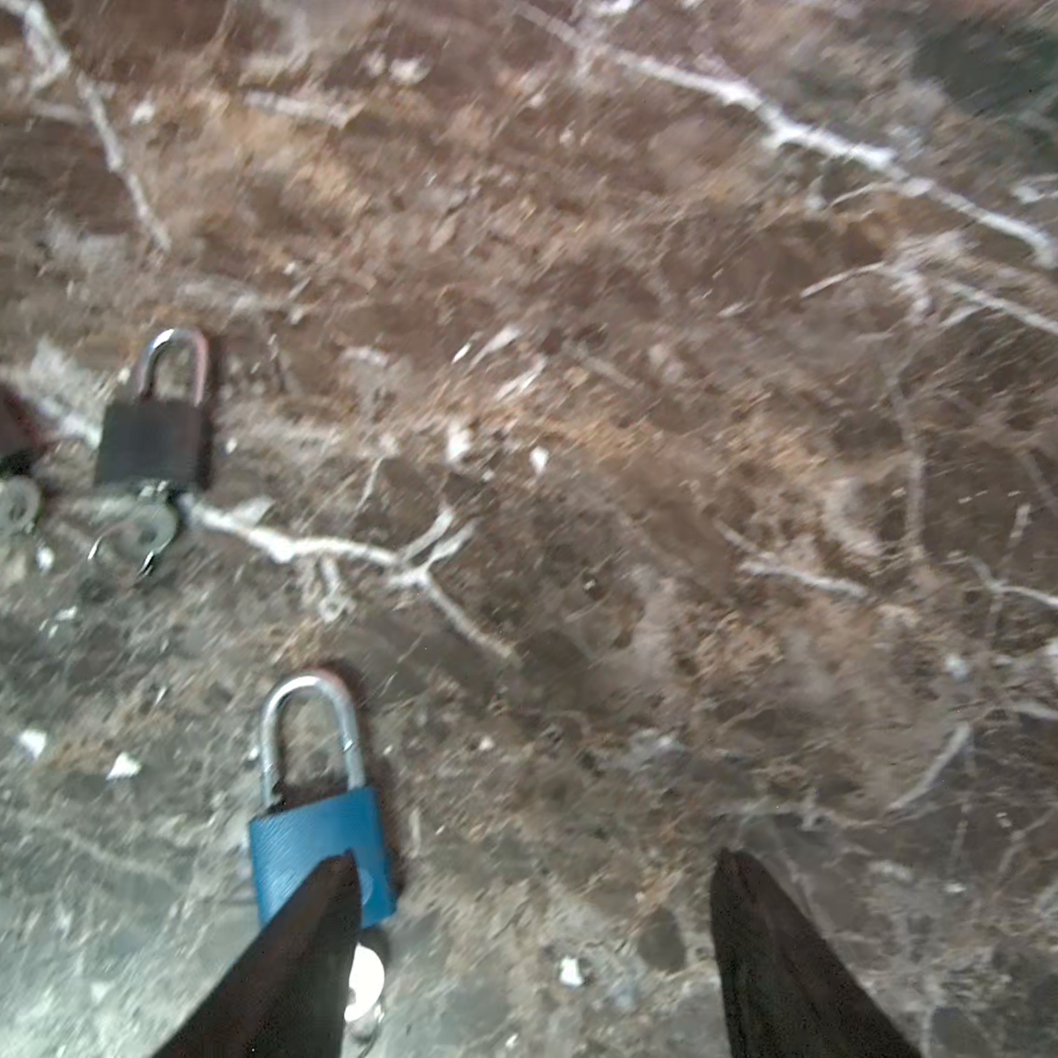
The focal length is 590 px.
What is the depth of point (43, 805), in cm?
17.8
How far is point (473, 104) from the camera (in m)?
0.258
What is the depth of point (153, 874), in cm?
17.7
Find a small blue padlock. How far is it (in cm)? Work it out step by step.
Location: (295, 835)
Endpoints: (262, 810), (374, 792)
Apparent size = √((374 − 262)² + (810 − 792)²) = 113 px
Real size ≈ 3.6 cm
Distance from the camera = focal length × real size / apparent size = 590 × 3.6 / 113 = 18.8 cm
